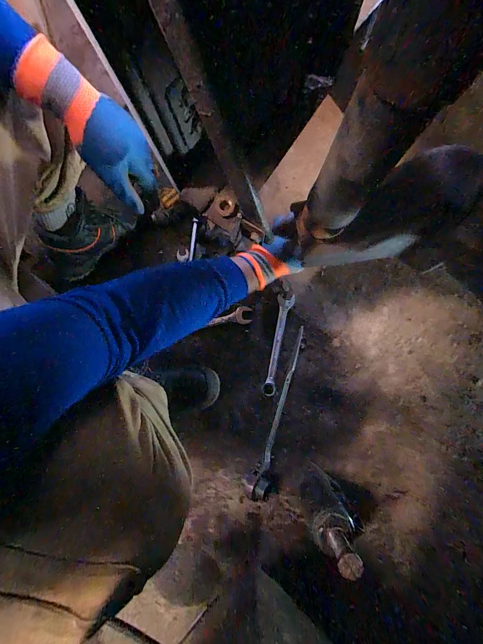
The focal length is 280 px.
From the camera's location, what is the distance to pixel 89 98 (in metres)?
0.306

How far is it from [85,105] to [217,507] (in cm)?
69.9

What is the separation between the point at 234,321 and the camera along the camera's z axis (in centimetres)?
65.3

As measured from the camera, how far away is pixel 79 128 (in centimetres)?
31.7

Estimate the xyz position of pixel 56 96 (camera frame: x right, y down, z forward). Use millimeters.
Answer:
(-195, -238, 293)

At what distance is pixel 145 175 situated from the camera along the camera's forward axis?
1.235 ft

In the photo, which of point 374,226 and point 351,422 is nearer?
point 374,226

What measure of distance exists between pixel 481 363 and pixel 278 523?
0.551m

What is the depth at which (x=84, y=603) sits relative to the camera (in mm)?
169

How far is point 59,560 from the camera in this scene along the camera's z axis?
0.583ft

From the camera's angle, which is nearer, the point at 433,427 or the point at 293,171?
the point at 433,427

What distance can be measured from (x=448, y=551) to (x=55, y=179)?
0.998m

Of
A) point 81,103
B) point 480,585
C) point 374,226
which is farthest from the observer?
point 480,585

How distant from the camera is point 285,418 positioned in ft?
2.016

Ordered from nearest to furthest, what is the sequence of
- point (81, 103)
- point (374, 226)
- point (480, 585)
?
point (81, 103)
point (374, 226)
point (480, 585)

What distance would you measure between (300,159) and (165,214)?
14.25 inches

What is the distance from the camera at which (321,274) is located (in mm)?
656

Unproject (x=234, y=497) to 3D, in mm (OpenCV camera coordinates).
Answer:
(-15, 371, 586)

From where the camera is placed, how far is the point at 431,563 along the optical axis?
52.8 cm

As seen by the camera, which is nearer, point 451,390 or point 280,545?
point 280,545

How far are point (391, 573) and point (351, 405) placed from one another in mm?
303

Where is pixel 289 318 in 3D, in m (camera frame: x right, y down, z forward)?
(0.112, -0.009, 0.648)

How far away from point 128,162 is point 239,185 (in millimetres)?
145
